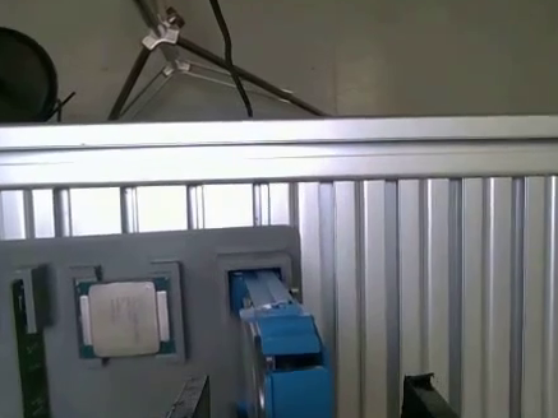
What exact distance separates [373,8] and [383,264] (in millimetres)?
959

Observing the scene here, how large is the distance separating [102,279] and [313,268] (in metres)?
0.126

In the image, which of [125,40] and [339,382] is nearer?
[339,382]

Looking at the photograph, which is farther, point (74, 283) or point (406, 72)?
point (406, 72)

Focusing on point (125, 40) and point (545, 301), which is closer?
point (545, 301)

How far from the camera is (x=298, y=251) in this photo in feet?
1.007

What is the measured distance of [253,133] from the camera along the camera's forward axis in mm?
308

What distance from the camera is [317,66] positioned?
3.670 feet

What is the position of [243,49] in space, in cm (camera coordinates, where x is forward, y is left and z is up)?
(110.8, 7.8, 34.6)

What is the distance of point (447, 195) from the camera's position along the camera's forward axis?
1.049 feet

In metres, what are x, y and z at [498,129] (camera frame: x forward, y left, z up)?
(0.320, -0.136, 0.049)

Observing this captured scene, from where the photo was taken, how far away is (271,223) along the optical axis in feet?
1.015

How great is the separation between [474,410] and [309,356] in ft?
0.719

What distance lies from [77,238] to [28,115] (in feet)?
2.732

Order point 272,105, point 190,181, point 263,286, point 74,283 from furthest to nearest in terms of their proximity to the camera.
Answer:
point 272,105 → point 190,181 → point 74,283 → point 263,286

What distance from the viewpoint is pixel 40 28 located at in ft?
3.534

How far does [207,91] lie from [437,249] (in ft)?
2.670

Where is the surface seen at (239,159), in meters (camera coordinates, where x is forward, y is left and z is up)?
(0.308, 0.024, 0.030)

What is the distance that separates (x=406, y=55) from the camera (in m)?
1.135

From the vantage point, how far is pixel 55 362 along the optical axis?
28.9cm

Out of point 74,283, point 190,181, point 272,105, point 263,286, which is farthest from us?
point 272,105

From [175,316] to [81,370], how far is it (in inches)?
2.61

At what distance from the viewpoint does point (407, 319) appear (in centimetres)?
31.7
